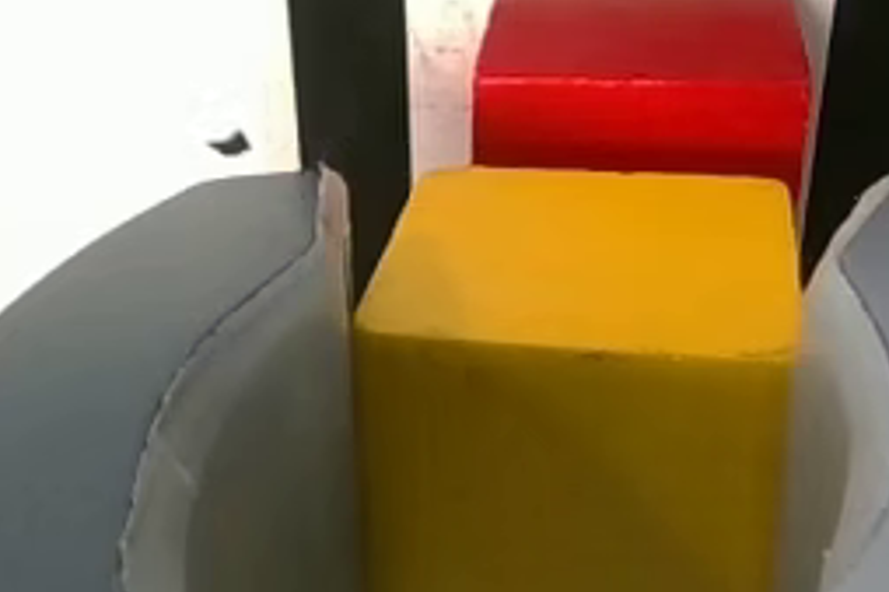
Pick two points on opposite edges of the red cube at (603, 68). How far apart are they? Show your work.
Real span: about 4.1 cm
Edges: (480, 52), (816, 97)
Apparent span = sqrt((816 - 480)^2 + (97 - 52)^2) = 339 px
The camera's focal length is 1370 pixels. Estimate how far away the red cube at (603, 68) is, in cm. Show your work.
Depth = focal length * real span / apparent span = 1370 * 4.1 / 339 = 16.6 cm
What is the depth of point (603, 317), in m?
0.120
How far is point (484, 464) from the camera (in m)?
0.121
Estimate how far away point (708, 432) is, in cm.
11.5
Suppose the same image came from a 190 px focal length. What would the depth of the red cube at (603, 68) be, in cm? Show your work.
Depth = focal length * real span / apparent span = 190 * 4.1 / 339 = 2.3 cm
